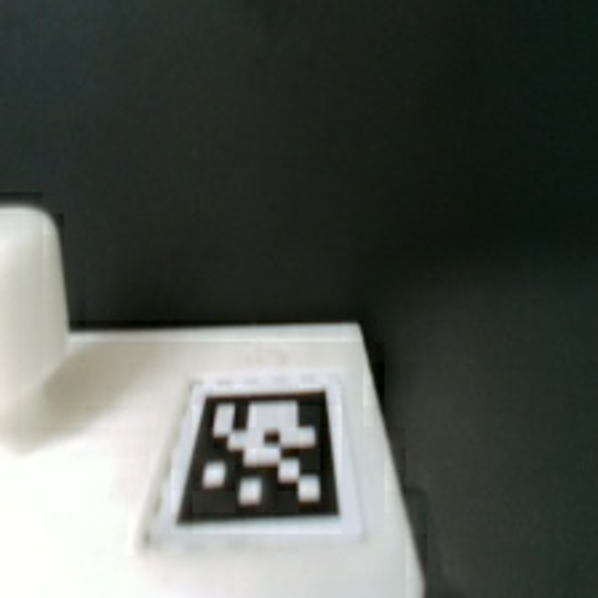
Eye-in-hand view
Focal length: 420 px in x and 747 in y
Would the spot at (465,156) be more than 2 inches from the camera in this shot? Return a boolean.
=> True
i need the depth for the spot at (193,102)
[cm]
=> About 8.9 centimeters.
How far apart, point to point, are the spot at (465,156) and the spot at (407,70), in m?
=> About 0.017 meters.
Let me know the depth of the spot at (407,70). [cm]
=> About 9.0 centimeters.
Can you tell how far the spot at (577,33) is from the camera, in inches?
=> About 3.5 inches.
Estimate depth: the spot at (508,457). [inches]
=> About 4.2 inches.
